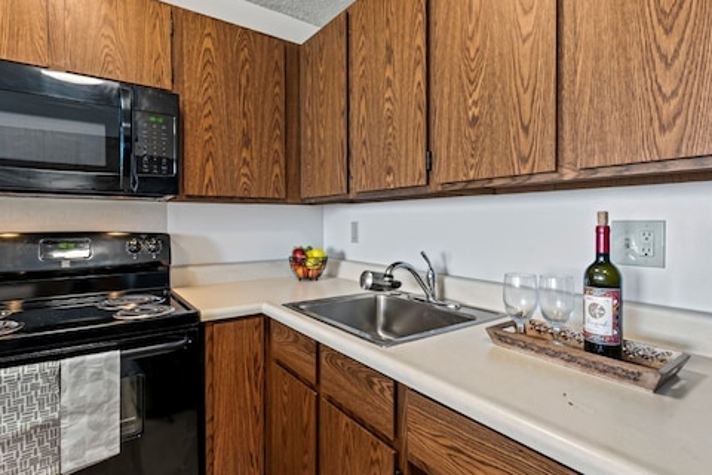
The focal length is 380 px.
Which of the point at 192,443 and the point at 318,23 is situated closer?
the point at 192,443

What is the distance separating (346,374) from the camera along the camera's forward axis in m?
1.10

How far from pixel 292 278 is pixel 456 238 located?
1038 mm

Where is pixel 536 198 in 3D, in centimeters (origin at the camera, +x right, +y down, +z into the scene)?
(63, -14, 131)

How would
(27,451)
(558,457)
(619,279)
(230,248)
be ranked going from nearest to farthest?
(558,457)
(619,279)
(27,451)
(230,248)

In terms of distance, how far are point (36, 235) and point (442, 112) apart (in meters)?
1.66

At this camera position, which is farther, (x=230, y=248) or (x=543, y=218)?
(x=230, y=248)

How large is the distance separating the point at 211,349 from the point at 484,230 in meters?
1.14

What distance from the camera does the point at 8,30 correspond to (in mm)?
1371

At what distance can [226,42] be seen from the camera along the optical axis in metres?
1.79

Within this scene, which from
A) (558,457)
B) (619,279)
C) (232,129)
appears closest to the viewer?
(558,457)

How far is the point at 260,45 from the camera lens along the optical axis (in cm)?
188

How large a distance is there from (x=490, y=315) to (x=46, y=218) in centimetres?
186

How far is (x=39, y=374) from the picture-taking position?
44.7 inches

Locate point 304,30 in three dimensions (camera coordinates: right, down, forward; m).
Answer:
(-0.32, -1.32, 2.44)

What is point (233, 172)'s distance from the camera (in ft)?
6.05

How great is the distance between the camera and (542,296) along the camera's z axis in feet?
3.40

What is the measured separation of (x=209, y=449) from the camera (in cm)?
149

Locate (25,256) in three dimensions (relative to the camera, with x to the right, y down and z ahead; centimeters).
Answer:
(-129, 7, 157)

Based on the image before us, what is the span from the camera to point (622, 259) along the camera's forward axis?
1083mm

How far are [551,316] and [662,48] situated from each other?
0.67m

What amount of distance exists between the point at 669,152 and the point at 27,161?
6.20 ft

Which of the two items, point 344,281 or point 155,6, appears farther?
point 344,281
